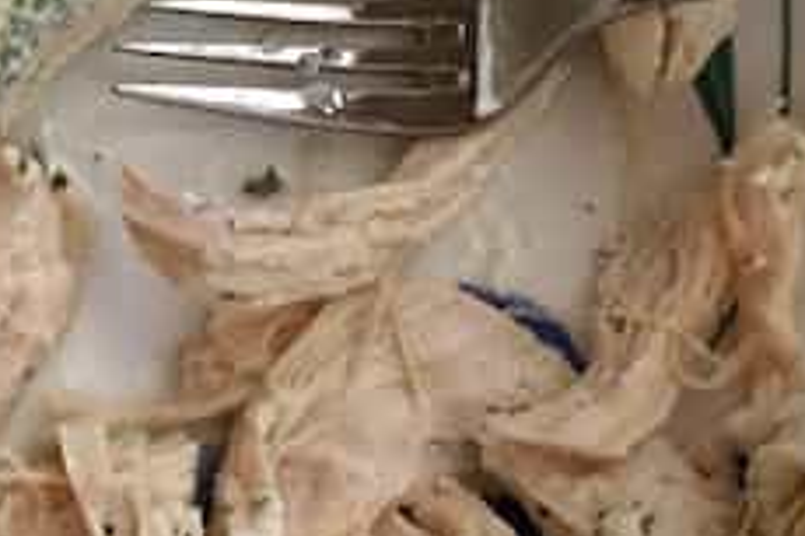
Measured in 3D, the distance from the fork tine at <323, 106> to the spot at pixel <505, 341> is 4 centimeters.
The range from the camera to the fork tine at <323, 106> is 52 centimeters.
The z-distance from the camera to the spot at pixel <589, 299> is 52 centimeters.
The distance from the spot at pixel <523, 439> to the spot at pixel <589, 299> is 2 centimeters.
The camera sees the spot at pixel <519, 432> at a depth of 51 centimeters.
